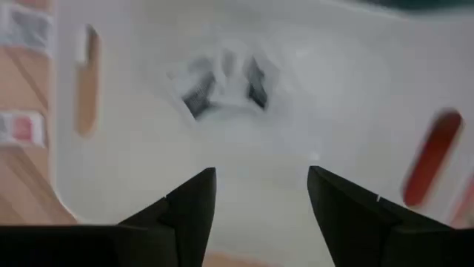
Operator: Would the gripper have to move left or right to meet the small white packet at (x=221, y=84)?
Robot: Left, judging by the image.
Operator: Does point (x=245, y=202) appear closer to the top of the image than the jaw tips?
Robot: No.
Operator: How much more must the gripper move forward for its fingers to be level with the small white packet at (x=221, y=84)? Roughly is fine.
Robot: 8 cm ahead.
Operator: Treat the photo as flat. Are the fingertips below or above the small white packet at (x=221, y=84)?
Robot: The fingertips appear below the small white packet at (x=221, y=84) in the photo.
